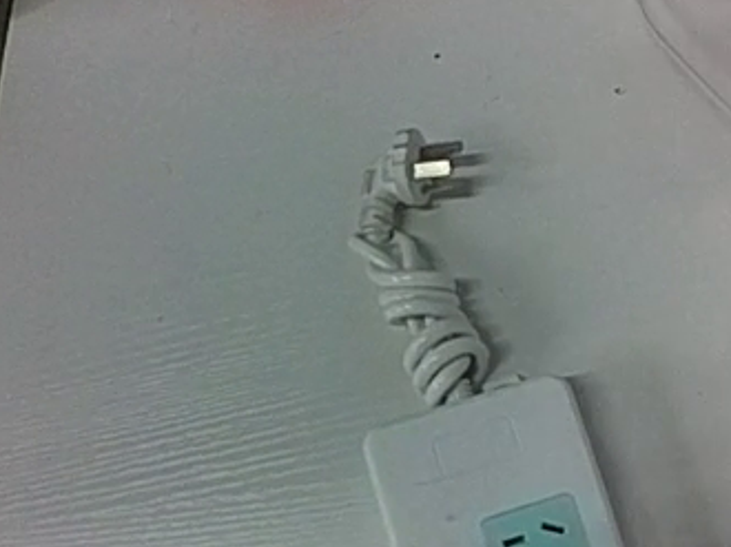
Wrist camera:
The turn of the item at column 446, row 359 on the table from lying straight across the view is 85°.
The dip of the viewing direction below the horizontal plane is 66°.
